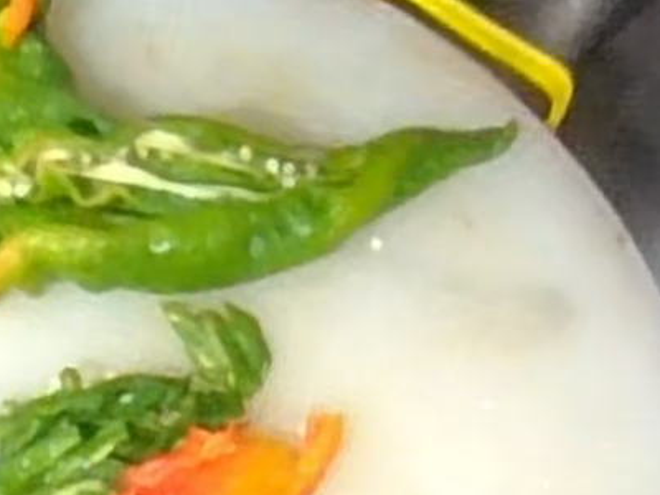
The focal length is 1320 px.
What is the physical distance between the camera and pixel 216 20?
44.9 centimetres

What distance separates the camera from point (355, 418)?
0.404 m

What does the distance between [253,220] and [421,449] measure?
0.086m

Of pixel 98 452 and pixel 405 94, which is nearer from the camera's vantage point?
pixel 98 452

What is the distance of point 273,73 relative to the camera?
0.441m

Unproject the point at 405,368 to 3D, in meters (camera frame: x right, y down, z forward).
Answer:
(0.023, 0.037, 0.410)

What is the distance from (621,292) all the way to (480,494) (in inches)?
3.06

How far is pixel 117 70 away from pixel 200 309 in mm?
87

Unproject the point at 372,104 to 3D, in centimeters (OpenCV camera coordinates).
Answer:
(1.3, -4.6, 43.8)

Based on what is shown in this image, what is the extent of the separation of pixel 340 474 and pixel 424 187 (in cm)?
9.2

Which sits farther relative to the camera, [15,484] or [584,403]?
[584,403]

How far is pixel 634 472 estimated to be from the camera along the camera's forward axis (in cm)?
39.7

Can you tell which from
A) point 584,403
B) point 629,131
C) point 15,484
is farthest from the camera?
point 629,131

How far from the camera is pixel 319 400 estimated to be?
1.324 ft

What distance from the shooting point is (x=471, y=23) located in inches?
18.73

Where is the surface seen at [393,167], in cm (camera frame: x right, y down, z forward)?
(1.9, -2.4, 40.8)

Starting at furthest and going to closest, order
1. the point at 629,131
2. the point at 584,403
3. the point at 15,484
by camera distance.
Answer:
1. the point at 629,131
2. the point at 584,403
3. the point at 15,484

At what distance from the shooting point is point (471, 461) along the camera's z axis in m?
0.402

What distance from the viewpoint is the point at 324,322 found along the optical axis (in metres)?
0.412

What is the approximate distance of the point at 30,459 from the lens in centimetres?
37.1

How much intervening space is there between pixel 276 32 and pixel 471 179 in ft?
0.271

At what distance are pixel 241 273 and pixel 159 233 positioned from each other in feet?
0.096

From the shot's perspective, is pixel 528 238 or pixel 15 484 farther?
pixel 528 238
